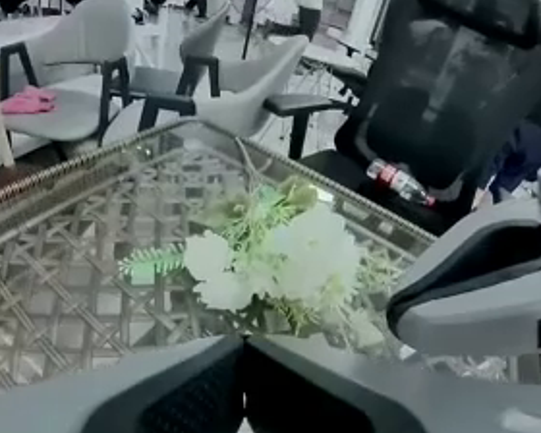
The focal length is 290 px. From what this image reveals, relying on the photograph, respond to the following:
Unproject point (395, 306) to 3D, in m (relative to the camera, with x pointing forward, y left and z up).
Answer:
(0.136, -0.061, -0.044)

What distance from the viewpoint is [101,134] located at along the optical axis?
808 mm

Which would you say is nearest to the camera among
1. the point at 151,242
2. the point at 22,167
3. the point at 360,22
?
the point at 151,242

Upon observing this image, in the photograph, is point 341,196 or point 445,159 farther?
point 445,159

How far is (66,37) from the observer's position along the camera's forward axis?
87.8cm

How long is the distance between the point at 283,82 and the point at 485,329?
0.72 meters

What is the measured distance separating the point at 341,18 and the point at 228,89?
414.2cm

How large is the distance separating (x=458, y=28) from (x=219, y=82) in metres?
0.82

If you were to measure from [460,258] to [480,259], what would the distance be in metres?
0.01

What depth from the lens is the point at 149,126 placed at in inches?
25.17

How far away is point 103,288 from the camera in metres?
0.23

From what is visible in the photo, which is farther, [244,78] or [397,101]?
[244,78]

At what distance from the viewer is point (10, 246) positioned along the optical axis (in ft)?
0.72

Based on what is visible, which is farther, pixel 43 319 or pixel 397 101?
pixel 397 101

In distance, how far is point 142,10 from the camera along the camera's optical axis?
4.198 ft

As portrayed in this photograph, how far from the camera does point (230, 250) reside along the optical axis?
9.39 inches

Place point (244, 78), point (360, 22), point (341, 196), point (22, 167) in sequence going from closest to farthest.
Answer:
point (341, 196) < point (22, 167) < point (244, 78) < point (360, 22)

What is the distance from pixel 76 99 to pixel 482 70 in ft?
4.39

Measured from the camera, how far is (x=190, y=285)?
0.26 meters

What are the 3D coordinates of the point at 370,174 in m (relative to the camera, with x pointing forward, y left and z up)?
(0.937, -0.328, 0.134)

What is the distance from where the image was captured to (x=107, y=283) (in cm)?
23.6

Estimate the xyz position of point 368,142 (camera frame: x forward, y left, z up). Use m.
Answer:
(0.932, -0.326, 0.243)

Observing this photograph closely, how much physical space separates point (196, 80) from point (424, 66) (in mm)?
816
